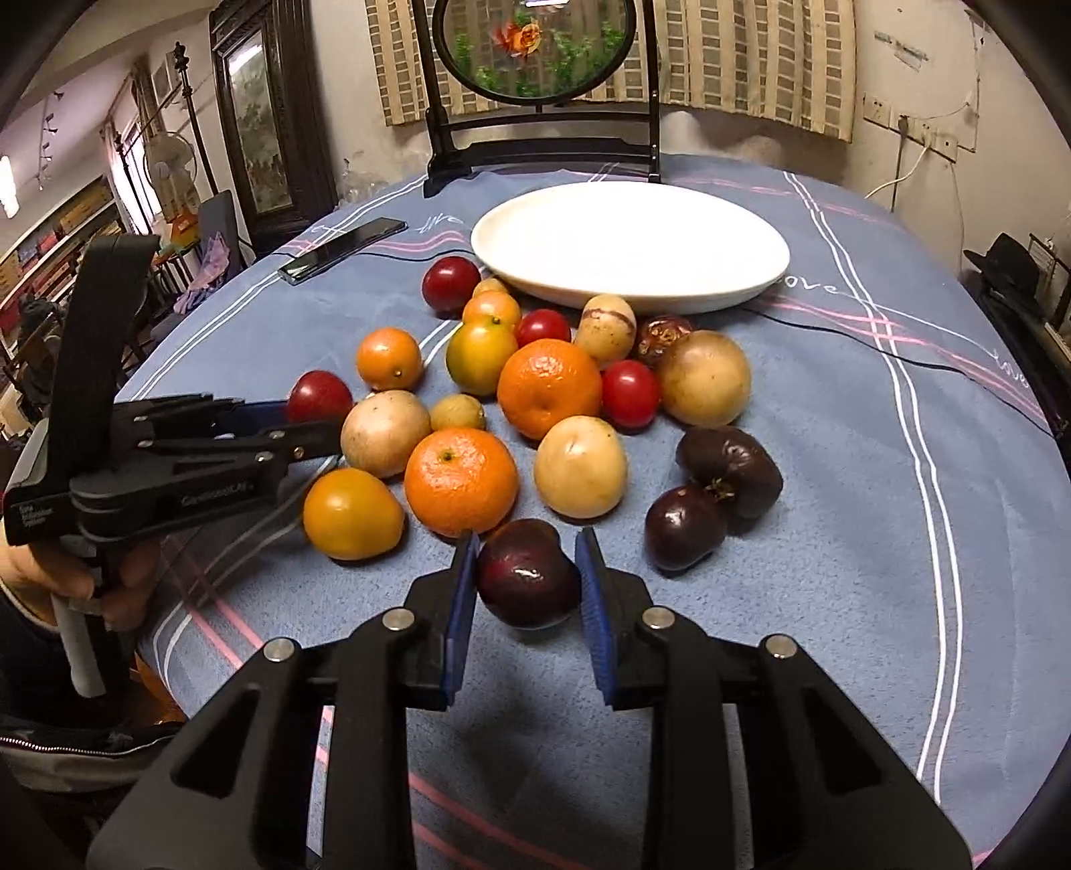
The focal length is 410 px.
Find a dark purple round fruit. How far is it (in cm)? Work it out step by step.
Location: (526, 581)
Edges: (481, 599), (566, 555)
Apparent size = sqrt((566 - 481)^2 + (599 - 555)^2) = 96 px
True size ≈ 2.6 cm
Depth = focal length * true size / apparent size = 410 * 2.6 / 96 = 11.1 cm
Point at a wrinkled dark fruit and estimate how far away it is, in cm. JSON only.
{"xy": [723, 460], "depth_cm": 13.0}
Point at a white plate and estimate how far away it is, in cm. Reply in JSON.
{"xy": [660, 245], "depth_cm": 31.2}
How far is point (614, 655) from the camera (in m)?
0.07
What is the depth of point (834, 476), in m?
0.15
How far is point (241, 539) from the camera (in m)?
0.16
